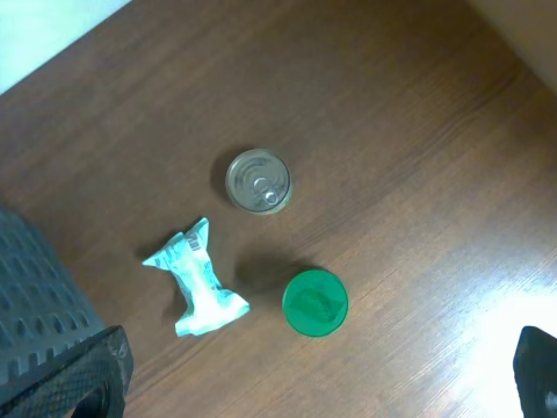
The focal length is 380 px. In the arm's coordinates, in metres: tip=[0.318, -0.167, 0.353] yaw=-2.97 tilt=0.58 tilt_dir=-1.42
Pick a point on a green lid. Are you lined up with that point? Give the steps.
Green lid: pixel (317, 300)
Where the gripper would land: (321, 287)
Offset right in the image ≈ -0.004 m
Offset up in the image ≈ -0.012 m
Image right, in the arm's axes = (cos(yaw), sin(yaw)) = (cos(-2.97), sin(-2.97)) = (-0.985, -0.171)
Image up, in the arm's axes = (-sin(yaw), cos(yaw)) = (0.171, -0.985)
Move = offset right × image right + offset up × image up = -0.004 × (-0.985, -0.171) + (-0.012) × (0.171, -0.985) = (0.002, 0.013) m
Target = tip + move = (0.318, -0.167) + (0.002, 0.013) = (0.320, -0.154) m
Distance to move = √(0.002² + 0.013²) = 0.013 m
Lined up (within 0.02 m)? 0.013 < 0.02, so yes
